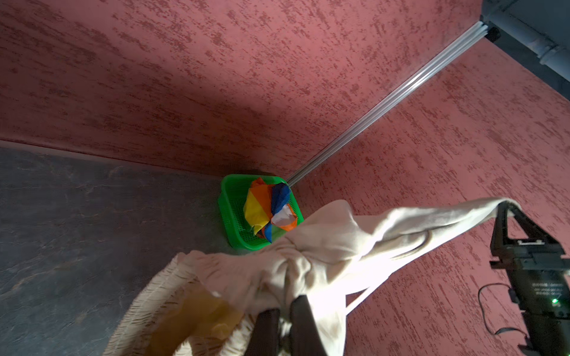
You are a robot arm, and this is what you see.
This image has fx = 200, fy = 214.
Operator: Measured from the camera, is the green basket at (x=226, y=197) farther than the point at (x=258, y=36)? True or false?
Robot: True
Operator: Estimate how far from the lens the point at (x=291, y=188) is.
Robot: 108.7 centimeters
Operator: depth from camera for the point at (x=334, y=80)
Robot: 61.5 centimeters
Operator: More than 50 centimeters between the camera and the point at (x=266, y=199)? True or false?
Robot: True
Operator: Which is the far one, the point at (x=158, y=77) or the point at (x=485, y=169)?
Robot: The point at (x=485, y=169)
Operator: How far off is the point at (x=133, y=17) from whoever took this picture?
Robot: 34.4 centimeters
